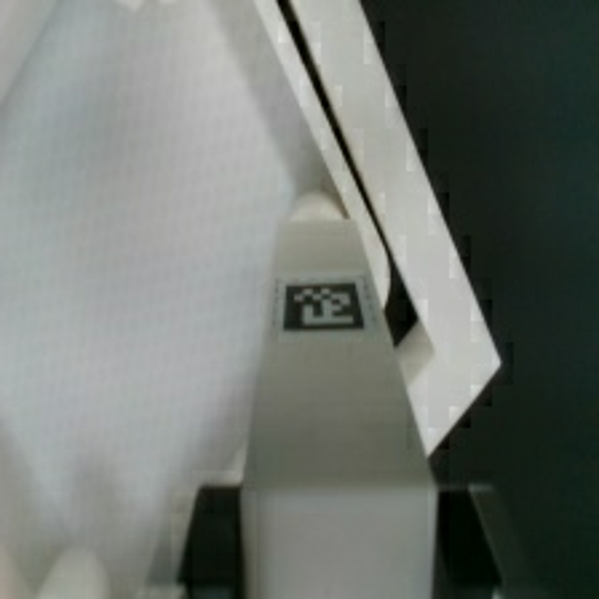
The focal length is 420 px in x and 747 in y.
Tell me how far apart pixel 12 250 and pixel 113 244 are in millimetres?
49

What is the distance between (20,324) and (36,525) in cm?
6.1

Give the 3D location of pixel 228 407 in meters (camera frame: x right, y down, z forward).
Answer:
(-0.038, 0.032, 0.212)

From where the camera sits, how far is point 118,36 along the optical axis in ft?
0.625

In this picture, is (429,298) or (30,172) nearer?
(429,298)

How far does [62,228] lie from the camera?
0.202 meters

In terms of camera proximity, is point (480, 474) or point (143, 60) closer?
point (143, 60)

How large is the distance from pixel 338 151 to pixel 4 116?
15.6cm

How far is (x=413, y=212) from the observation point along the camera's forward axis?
6.78 inches

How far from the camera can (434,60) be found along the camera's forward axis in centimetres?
19.1

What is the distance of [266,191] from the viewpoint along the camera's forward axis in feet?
0.650

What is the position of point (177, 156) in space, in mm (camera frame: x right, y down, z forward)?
(-59, -36, 197)

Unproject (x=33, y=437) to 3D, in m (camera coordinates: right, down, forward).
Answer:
(-0.138, 0.041, 0.216)

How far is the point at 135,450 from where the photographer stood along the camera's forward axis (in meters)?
0.216

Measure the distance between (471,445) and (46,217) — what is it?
0.711ft

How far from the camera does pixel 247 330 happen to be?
0.207 meters

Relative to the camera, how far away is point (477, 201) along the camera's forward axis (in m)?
0.198

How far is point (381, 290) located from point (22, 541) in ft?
0.658

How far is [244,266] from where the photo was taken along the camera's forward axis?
203 mm

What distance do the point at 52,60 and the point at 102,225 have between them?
47mm
